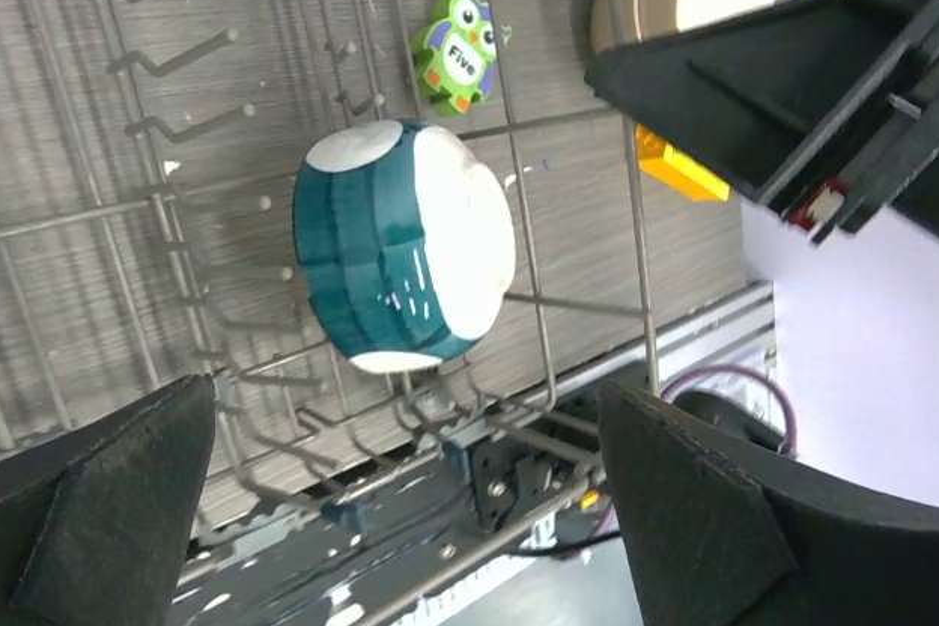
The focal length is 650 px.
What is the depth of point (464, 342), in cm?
27.4
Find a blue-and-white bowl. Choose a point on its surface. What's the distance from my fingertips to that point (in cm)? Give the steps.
Where the fingertips would meet: at (404, 398), depth ≈ 14.9 cm
Blue-and-white bowl: at (399, 214), depth ≈ 24.1 cm
Ahead = object depth - fingertip depth = 24.1 - 14.9 = 9.2 cm
Right of the fingertips ≈ -0.3 cm
Down from the fingertips ≈ -5.7 cm
Straight-line distance = √(ahead² + right² + down²) = √(9.2² + (-0.3)² + (-5.7)²) = 10.8 cm
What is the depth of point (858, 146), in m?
0.19
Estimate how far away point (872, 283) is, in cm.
58.3
